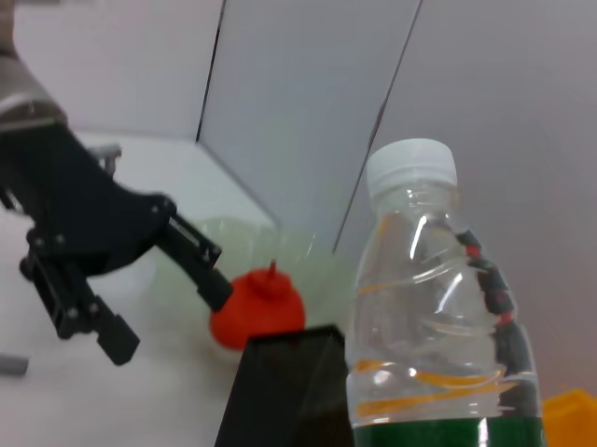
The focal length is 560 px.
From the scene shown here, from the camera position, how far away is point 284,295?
50.7cm

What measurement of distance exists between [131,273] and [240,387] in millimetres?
259

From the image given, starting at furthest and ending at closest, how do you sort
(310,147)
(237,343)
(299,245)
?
(310,147)
(299,245)
(237,343)

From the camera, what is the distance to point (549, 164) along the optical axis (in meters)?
0.455

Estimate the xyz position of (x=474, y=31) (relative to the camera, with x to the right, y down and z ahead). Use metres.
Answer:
(0.150, -0.173, 0.506)

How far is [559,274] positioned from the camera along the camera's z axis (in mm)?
453

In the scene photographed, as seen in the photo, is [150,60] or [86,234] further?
[150,60]

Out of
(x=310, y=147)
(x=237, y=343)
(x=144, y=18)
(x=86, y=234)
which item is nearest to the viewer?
(x=86, y=234)

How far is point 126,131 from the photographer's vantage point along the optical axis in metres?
0.894

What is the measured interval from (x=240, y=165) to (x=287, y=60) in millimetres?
185

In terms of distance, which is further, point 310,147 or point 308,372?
point 310,147

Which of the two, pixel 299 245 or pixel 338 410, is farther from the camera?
pixel 299 245

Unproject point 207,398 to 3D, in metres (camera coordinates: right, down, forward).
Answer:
(-0.079, 0.140, 0.458)

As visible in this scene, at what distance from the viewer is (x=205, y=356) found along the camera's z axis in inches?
19.74

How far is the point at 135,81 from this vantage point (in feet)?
2.821

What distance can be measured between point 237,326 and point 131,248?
0.172 meters

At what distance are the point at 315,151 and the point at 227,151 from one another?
0.230m

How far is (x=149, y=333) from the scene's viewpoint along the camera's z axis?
19.94 inches

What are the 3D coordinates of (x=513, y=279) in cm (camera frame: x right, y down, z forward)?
(17.8, 4.7, 48.5)

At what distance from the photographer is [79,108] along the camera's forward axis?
0.839 m

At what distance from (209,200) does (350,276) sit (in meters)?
0.270

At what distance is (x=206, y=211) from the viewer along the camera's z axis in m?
0.745
